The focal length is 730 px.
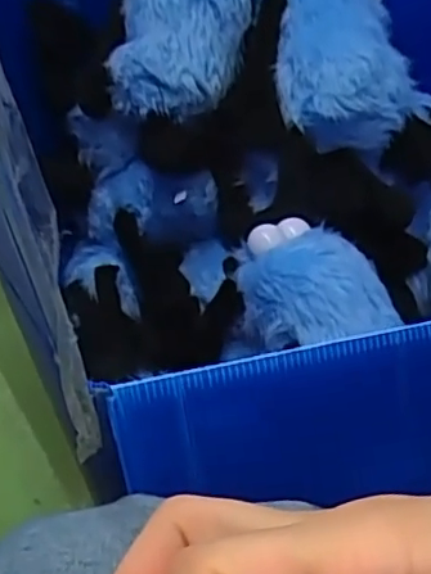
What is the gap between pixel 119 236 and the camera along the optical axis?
0.900 m

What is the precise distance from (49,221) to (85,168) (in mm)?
650

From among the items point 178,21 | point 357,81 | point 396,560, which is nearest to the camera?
point 396,560

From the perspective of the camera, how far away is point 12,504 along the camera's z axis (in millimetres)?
1082

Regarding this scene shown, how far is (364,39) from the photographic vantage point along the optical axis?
2.385ft

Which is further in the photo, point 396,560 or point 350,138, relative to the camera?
point 350,138

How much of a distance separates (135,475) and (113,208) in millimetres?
585

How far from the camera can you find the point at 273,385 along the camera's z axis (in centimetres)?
35.0

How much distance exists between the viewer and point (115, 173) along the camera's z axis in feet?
3.004

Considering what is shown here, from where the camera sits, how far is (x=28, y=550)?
31.2 centimetres

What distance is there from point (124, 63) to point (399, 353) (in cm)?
53.1

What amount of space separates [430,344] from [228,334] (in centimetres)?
46.6

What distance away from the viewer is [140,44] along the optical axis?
0.788 metres

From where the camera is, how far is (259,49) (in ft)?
2.682

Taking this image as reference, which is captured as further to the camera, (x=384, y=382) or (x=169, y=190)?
(x=169, y=190)

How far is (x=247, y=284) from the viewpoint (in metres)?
0.669

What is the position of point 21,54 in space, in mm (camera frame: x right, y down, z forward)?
(-205, -243, 861)

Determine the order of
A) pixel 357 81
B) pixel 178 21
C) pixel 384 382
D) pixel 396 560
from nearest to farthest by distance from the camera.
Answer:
pixel 396 560 → pixel 384 382 → pixel 357 81 → pixel 178 21

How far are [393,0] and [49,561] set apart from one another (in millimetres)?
810

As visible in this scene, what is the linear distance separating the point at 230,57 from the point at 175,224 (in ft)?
0.596

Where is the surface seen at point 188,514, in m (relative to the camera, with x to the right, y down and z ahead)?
(-0.006, 0.054, 0.170)

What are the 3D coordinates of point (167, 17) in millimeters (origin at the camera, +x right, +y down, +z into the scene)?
(-43, -257, 773)
